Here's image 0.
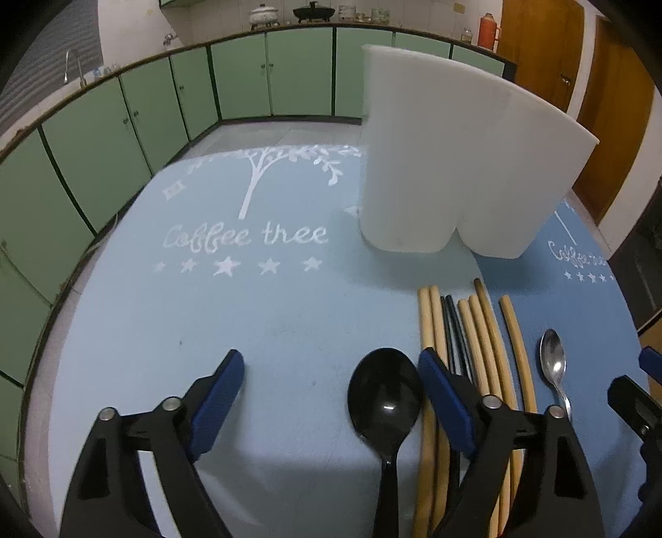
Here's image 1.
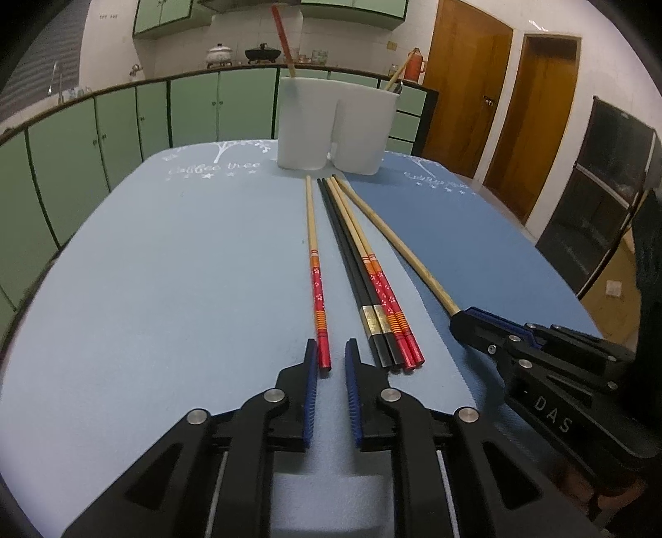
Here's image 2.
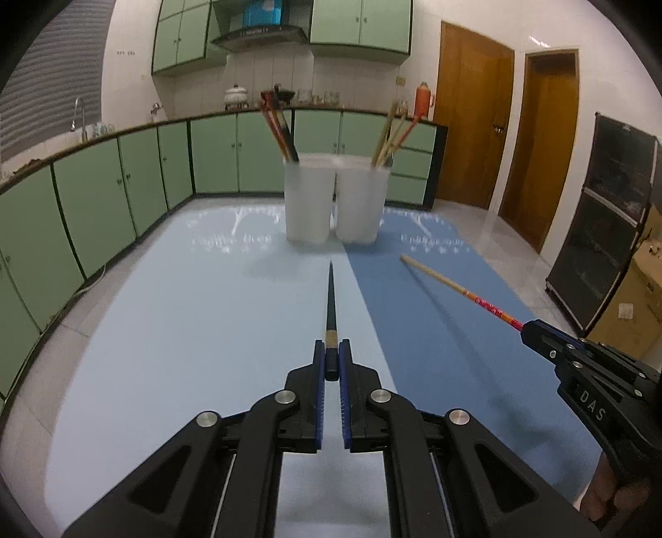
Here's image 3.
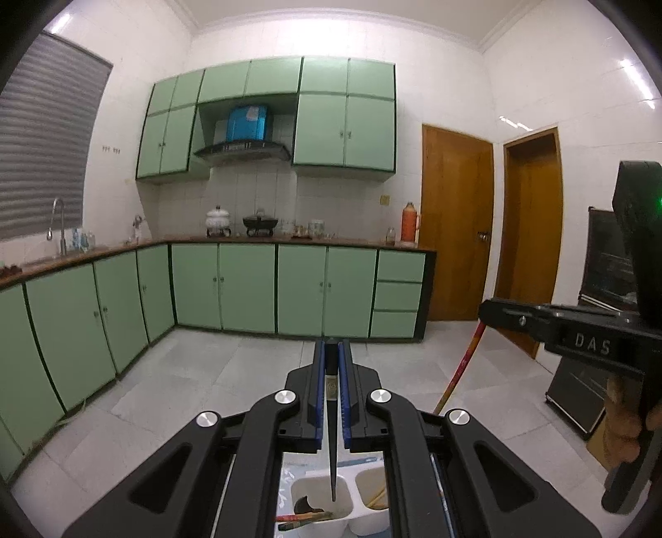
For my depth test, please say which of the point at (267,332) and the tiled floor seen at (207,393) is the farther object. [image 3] The point at (267,332).
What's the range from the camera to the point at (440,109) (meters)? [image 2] 1.855m.
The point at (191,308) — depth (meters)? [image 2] 0.249m.
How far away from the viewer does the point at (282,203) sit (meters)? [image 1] 0.231m.
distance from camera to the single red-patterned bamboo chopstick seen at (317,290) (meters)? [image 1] 0.151m.
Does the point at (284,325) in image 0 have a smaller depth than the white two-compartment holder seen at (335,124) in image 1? Yes.
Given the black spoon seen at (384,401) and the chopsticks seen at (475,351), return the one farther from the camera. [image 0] The chopsticks.
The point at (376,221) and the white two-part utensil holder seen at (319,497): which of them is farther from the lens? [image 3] The point at (376,221).
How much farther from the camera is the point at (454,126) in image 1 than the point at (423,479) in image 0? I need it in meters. 1.922m.
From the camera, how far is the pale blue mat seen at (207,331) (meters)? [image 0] 0.130m.
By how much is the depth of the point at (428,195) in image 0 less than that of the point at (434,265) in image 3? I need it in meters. 1.697m.
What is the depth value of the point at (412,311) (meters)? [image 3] 1.904m.
